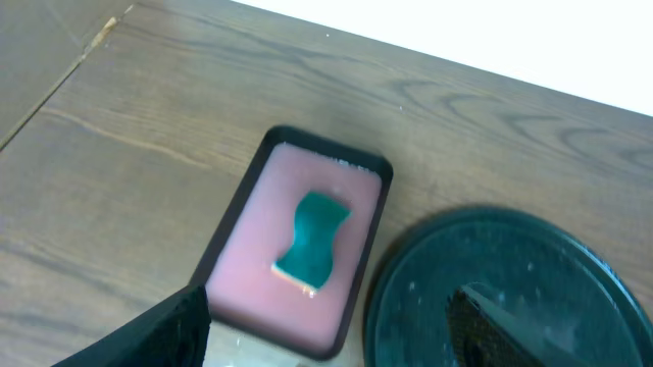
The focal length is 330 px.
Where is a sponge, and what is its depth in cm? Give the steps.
Location: (304, 266)
Opposite edges: (295, 284), (331, 198)
Size in the image = sqrt((331 - 295)^2 + (284 - 198)^2) = 93 px
Actual size ≈ 11.7 cm
Distance from the camera = focal length * actual size / size in the image = 330 * 11.7 / 93 = 41.5 cm
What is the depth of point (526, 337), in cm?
6.5
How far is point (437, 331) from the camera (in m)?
0.404
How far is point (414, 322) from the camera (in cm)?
40.7
